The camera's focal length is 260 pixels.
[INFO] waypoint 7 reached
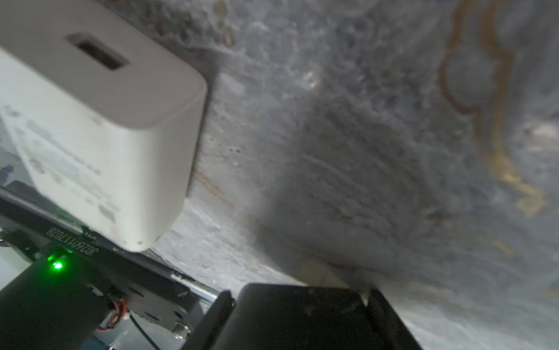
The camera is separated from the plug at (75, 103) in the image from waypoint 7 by 2.1 inches.
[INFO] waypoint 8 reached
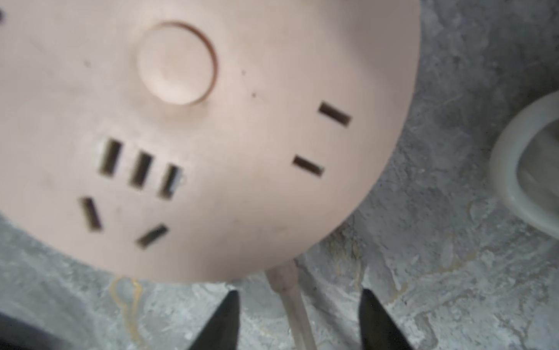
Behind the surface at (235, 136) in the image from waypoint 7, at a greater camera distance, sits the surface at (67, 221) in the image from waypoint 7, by 4.8 inches.
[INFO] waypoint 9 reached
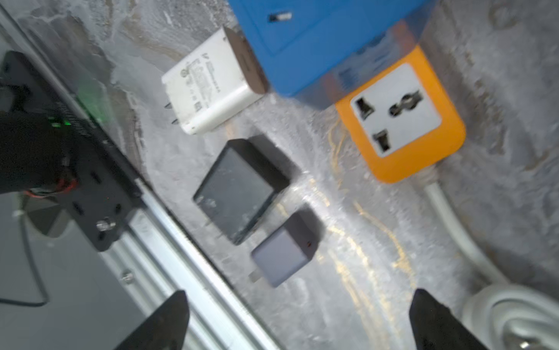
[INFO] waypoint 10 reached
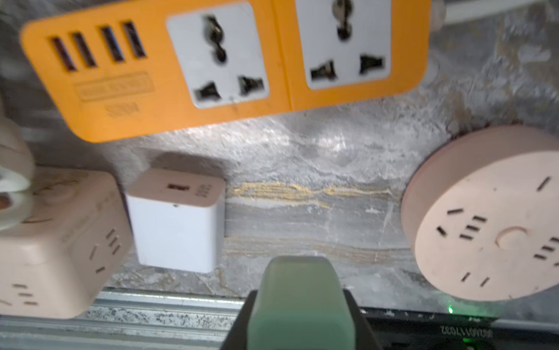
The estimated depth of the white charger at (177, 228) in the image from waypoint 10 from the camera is 6.2 inches.
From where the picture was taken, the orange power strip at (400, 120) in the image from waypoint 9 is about 4.9 inches away.
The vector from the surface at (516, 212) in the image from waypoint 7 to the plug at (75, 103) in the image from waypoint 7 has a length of 3.7 inches.
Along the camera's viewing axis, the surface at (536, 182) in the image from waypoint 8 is 3.1 inches out.
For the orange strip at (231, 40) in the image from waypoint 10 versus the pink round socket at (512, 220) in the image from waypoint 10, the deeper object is the pink round socket.
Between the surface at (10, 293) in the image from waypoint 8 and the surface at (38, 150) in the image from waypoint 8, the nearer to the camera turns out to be the surface at (38, 150) in the image from waypoint 8.
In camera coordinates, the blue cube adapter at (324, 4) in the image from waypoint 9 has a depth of 3.0 inches.
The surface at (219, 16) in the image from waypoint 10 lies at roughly 4.0 inches from the camera.
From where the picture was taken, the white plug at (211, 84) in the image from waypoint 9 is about 6.8 inches away.
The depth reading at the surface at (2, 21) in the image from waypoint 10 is 5.4 inches.
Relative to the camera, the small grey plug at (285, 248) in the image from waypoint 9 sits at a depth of 6.6 inches.
